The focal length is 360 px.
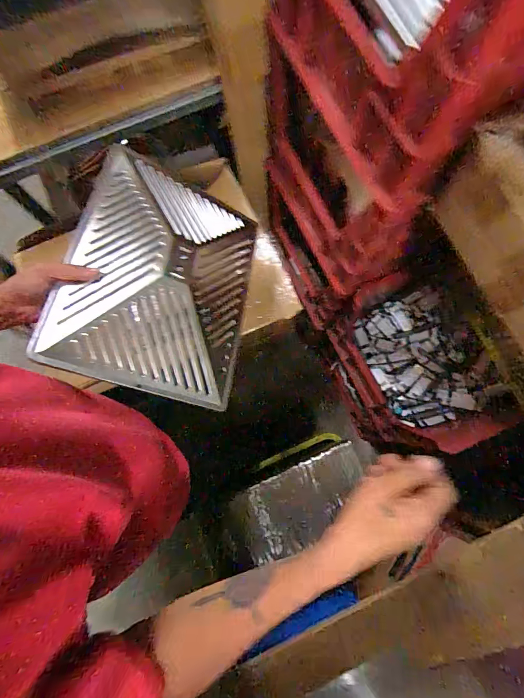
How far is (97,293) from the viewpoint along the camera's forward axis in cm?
54.0

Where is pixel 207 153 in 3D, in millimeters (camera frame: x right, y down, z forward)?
(-150, -540, 999)

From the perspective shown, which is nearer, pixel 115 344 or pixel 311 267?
pixel 115 344

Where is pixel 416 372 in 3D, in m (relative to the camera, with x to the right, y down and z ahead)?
(0.439, 0.068, 1.027)

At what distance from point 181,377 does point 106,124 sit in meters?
0.747

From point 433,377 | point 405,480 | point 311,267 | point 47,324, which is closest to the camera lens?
point 405,480

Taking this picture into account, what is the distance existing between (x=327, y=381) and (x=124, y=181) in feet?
2.833

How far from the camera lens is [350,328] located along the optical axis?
1131 mm

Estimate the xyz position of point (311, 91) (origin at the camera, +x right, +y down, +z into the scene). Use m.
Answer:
(0.102, -0.536, 0.753)

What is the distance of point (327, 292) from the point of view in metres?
1.142

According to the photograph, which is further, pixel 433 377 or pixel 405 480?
pixel 433 377

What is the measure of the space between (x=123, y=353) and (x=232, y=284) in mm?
249

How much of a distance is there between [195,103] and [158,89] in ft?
0.296

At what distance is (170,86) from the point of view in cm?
84.7

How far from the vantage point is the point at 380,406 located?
1094 mm

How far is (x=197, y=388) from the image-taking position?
0.590 metres

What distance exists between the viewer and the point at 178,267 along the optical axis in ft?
1.919

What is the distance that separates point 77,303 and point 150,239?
0.510 feet

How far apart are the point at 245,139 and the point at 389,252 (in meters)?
0.478

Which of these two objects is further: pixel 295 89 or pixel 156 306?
pixel 295 89

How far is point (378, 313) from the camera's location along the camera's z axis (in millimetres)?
1079

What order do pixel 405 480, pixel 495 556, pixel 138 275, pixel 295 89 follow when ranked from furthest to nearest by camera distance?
pixel 295 89
pixel 495 556
pixel 138 275
pixel 405 480

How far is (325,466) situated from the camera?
42.43 inches
